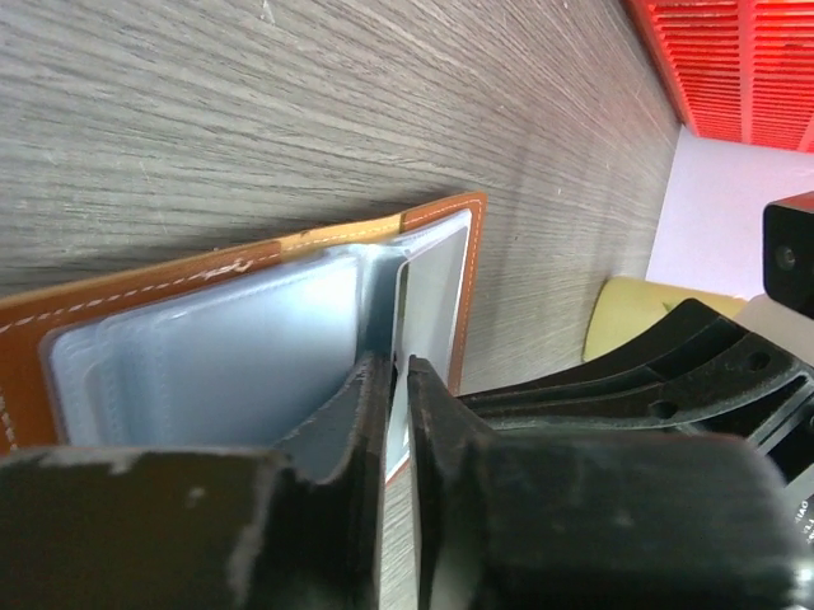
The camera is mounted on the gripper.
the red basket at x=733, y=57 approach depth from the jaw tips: 246 mm.
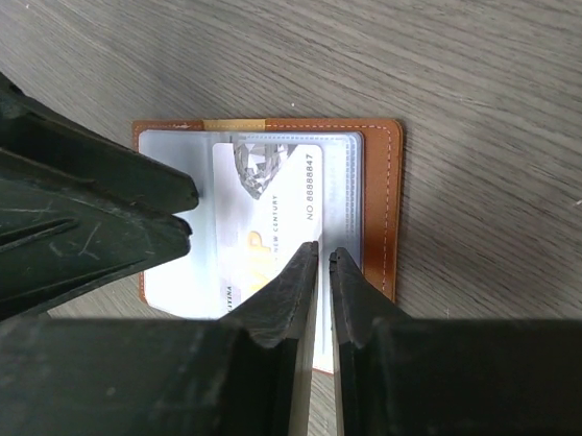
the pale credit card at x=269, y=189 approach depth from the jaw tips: 28 mm.
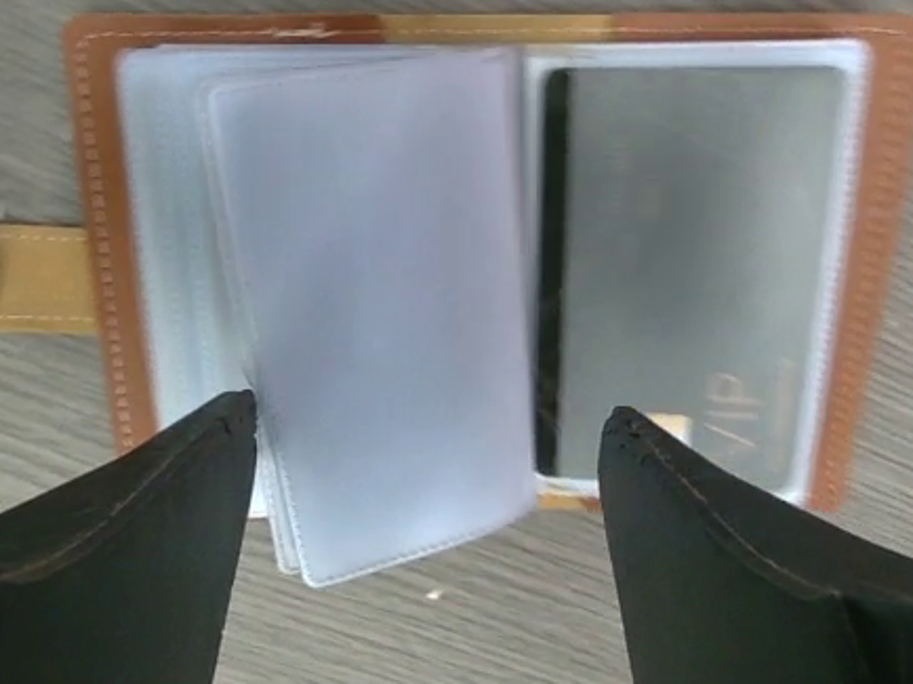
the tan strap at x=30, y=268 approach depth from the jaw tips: 30 mm.
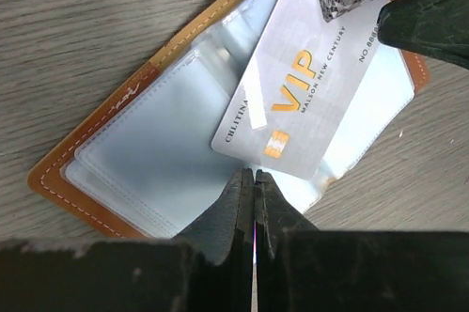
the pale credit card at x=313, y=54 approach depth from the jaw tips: 36 mm.
